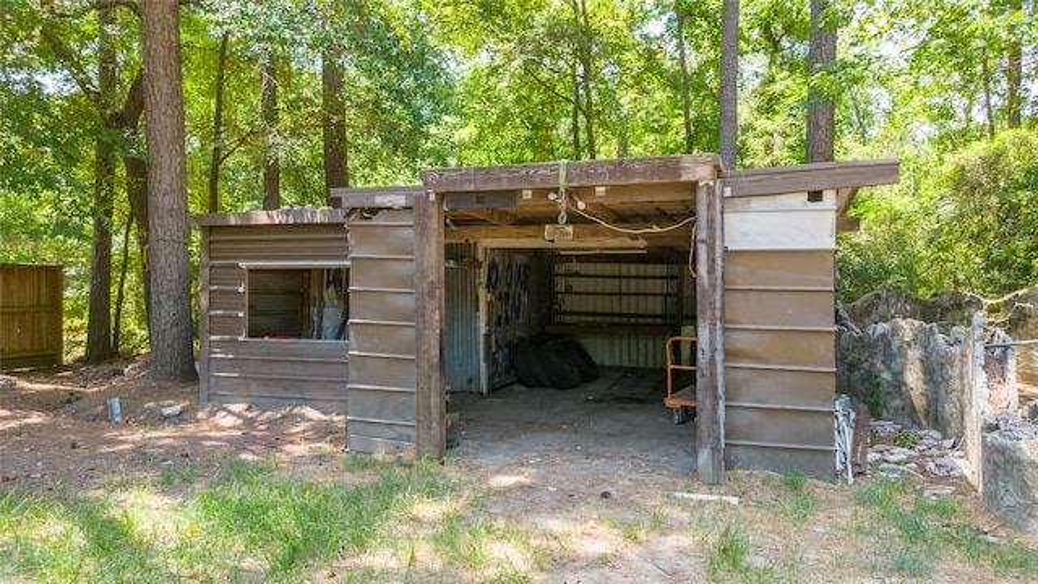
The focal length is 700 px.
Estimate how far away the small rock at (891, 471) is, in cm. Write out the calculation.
Edges: (876, 468), (907, 472)
Physical size ~ 27.2 cm
Apparent size = sqrt((907 - 876)**2 + (472 - 468)**2) = 31 px
Distance from the camera = focal length * physical size / apparent size = 700 * 27.2 / 31 = 614.2 cm
